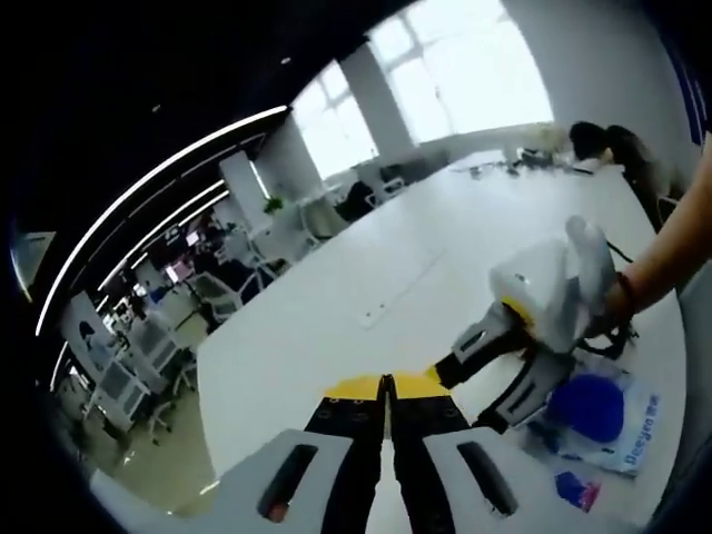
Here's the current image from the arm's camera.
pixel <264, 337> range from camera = 57.3 centimetres
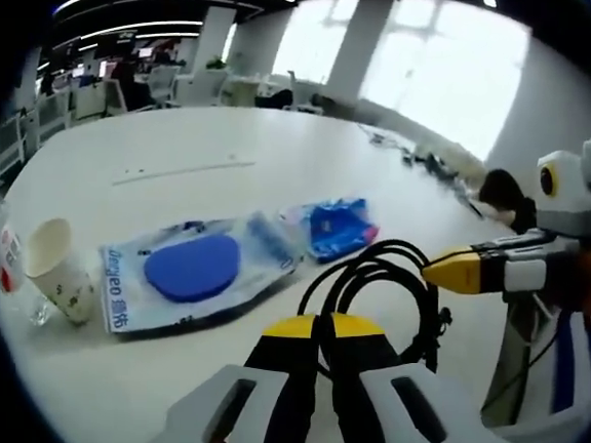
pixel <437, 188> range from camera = 67.7 centimetres
